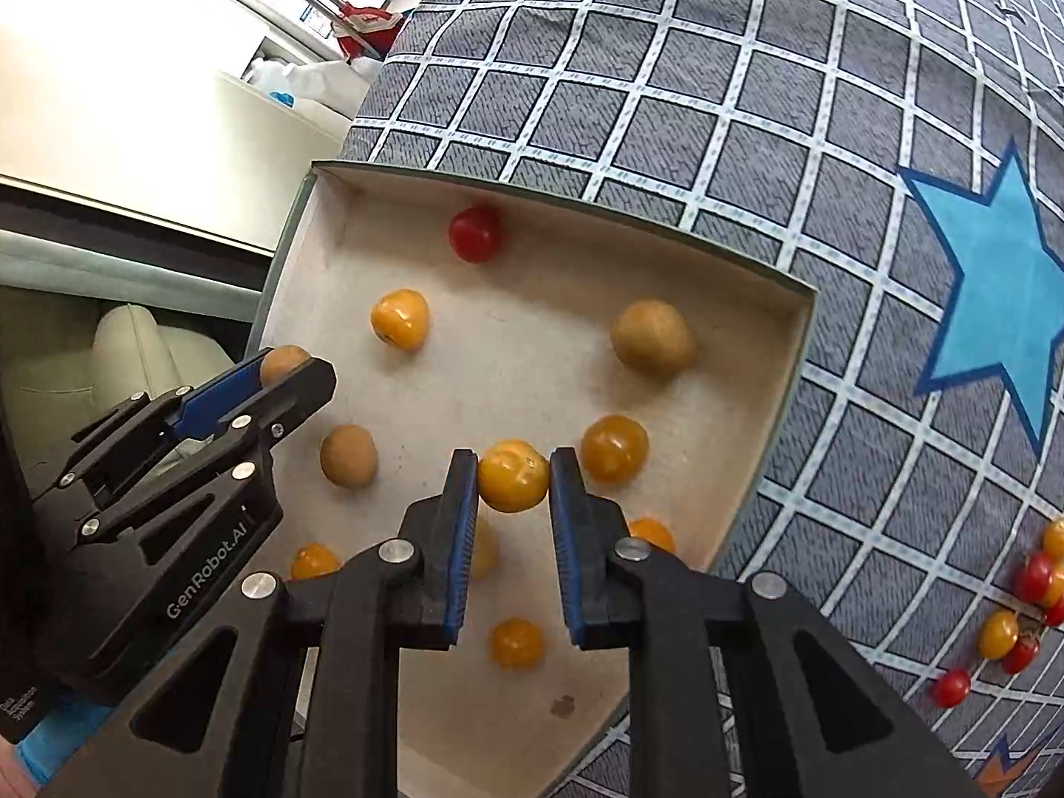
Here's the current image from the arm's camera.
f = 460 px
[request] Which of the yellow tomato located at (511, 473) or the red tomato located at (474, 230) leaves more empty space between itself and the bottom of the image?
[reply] The red tomato.
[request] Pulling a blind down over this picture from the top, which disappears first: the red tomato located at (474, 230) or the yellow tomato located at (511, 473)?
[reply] The red tomato.
